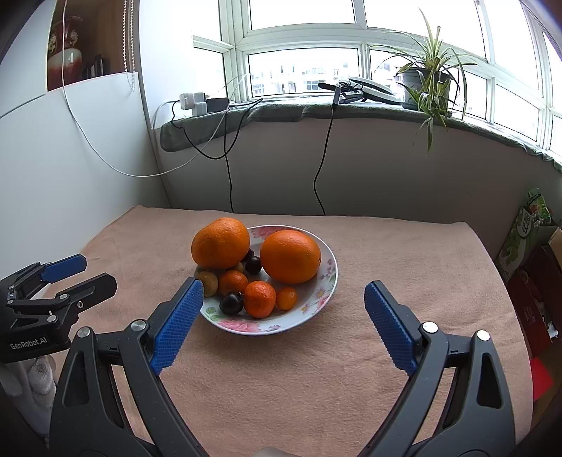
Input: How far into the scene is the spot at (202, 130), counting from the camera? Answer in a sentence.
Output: The distance from the camera to the spot at (202, 130) is 0.494 metres.
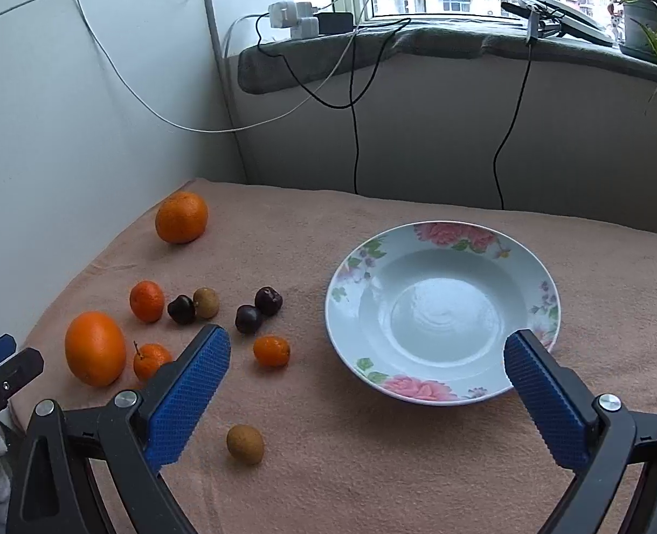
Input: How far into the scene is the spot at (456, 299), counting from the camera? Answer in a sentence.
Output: The distance from the camera to the spot at (456, 299) is 0.261 metres.
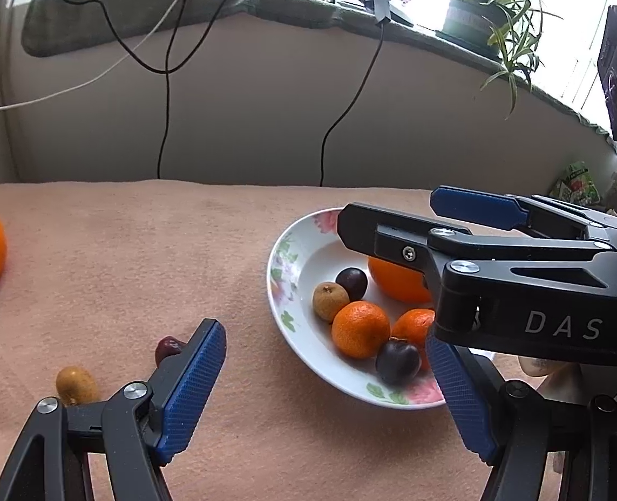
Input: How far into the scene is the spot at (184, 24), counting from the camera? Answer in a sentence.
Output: The distance from the camera to the spot at (184, 24) is 0.307 metres.
